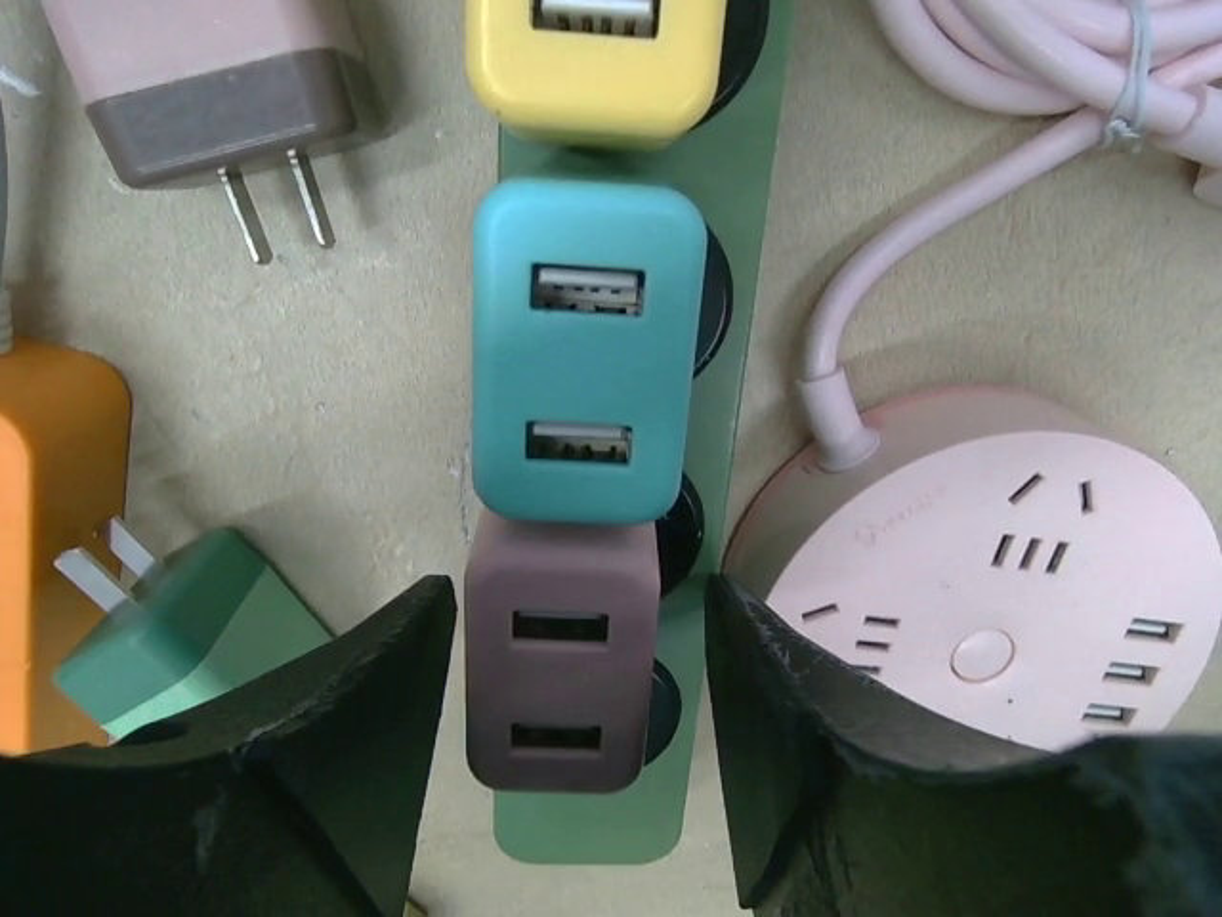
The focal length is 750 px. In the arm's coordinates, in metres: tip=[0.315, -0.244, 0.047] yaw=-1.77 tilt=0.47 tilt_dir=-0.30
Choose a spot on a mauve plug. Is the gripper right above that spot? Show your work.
Mauve plug: at (562, 698)
Going straight down, the gripper lands at: (579, 589)
Offset right in the image ≈ -0.003 m
Offset up in the image ≈ 0.010 m, ignoring height (the point only appears below the landing spot because of the viewpoint)
Image right, in the arm's axes = (cos(yaw), sin(yaw)) = (cos(-1.77), sin(-1.77)) = (-0.198, -0.980)
Image up, in the arm's axes = (-sin(yaw), cos(yaw)) = (0.980, -0.198)
Move = offset right × image right + offset up × image up = -0.003 × (-0.198, -0.980) + 0.010 × (0.980, -0.198) = (0.010, 0.001) m
Goal = tip + move = (0.315, -0.244) + (0.010, 0.001) = (0.325, -0.243) m
Length of the move = √(0.010² + 0.001²) = 0.010 m
Lined up (within 0.02 m)? 0.010 < 0.02, so yes
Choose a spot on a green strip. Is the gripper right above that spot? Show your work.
Green strip: at (743, 115)
Going straight down, the gripper lands at: (579, 589)
Offset right in the image ≈ 0.027 m
Offset up in the image ≈ 0.086 m
Image right, in the arm's axes = (cos(yaw), sin(yaw)) = (cos(-1.77), sin(-1.77)) = (-0.198, -0.980)
Image up, in the arm's axes = (-sin(yaw), cos(yaw)) = (0.980, -0.198)
Move = offset right × image right + offset up × image up = 0.027 × (-0.198, -0.980) + 0.086 × (0.980, -0.198) = (0.079, -0.043) m
Goal = tip + move = (0.315, -0.244) + (0.079, -0.043) = (0.394, -0.287) m
Length of the move = √(0.079² + (-0.043)²) = 0.090 m
Lined up (within 0.02 m)? 0.090 ≥ 0.02, so no
